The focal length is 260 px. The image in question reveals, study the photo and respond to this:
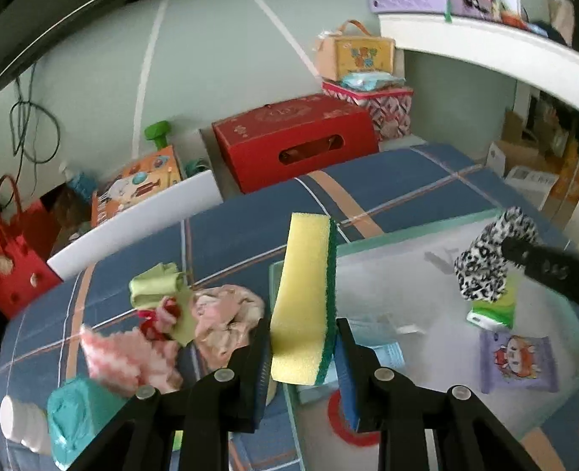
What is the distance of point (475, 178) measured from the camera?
34.7 cm

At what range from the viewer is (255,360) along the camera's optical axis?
0.08 metres

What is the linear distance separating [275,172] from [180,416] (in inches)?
19.13

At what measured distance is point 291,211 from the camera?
1.183 feet

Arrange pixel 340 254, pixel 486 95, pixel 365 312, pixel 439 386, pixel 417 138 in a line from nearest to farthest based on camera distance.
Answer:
1. pixel 439 386
2. pixel 365 312
3. pixel 340 254
4. pixel 417 138
5. pixel 486 95

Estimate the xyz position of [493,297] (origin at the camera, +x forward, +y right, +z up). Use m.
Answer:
(0.174, 0.182, -0.051)

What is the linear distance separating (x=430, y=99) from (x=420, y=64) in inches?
6.47

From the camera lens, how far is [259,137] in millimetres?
483

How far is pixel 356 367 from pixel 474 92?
1.42m

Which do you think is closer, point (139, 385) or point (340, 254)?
point (139, 385)

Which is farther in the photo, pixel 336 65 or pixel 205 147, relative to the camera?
pixel 205 147

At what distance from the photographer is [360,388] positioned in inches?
2.68

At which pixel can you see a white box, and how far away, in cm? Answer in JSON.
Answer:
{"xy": [428, 240], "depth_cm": 26.5}

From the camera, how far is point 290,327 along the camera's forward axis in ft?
0.35

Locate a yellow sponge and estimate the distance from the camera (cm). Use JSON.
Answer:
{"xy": [304, 299], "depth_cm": 11.7}

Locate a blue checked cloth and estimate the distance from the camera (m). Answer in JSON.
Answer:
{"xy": [386, 181], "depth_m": 0.378}

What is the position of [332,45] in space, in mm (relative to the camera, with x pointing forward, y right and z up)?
(534, 102, 495)

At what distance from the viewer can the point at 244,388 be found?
7.0cm

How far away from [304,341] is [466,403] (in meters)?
0.07

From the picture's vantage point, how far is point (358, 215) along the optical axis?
329mm
